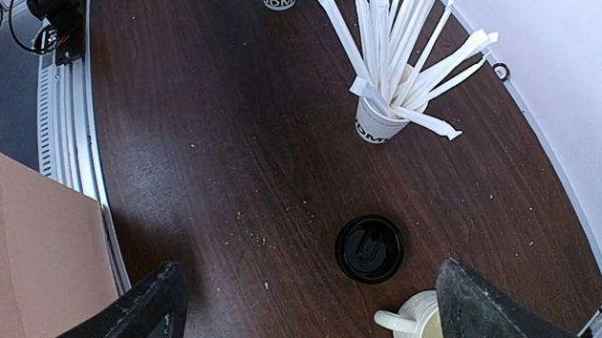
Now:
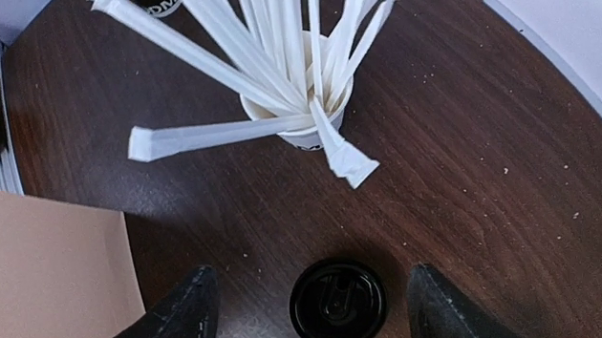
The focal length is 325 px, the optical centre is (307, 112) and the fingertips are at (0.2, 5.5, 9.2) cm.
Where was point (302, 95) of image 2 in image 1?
[389, 98]
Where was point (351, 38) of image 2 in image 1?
[439, 79]
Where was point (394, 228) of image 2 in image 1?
[412, 210]
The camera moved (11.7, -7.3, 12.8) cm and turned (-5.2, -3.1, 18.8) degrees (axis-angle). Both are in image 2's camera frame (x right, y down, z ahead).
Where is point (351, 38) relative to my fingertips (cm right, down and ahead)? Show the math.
Same point in image 1: (439, 79)
Lens distortion: too large to triangulate
Depth ≈ 19.8 cm
Right of the camera = (x - centre x) · depth / focal length = (351 - 307) · 19.8 / 325 = 2.7 cm
Down from the camera = (y - centre y) · depth / focal length = (38 - 112) · 19.8 / 325 = -4.5 cm
Offset = (right, down, depth) - fingertips = (2.7, -4.5, 19.8) - (0.2, 5.5, 9.2) = (2.5, -10.0, 10.6) cm
If I closed now, would that point be between the fingertips? no
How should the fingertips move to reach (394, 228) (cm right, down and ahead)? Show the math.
Same point in image 1: (412, 210)
Lens distortion: small
Without the rotation = (412, 210) rotated by (5.2, 3.1, -18.8) degrees = (451, 139)
Disparity in y = 139 - 228 = -89 px
Pixels from centre = 139 - 112 = 27 px
Depth = (focal length · move down - pixels from centre · move ahead) / disparity = (325 · (-7.3) - 27 · 12.8) / (-89) = (-2372.5 - 345.6) / (-89) = -2718.1 / (-89) = 30.5 cm
Right of the camera ≈ 8.7 cm
Down from the camera ≈ 11.8 cm
Offset = (right, down, depth) - fingertips = (8.7, 11.8, 30.5) - (0.2, 5.5, 9.2) = (8.5, 6.3, 21.3) cm
If I closed now, would that point be between the fingertips? no
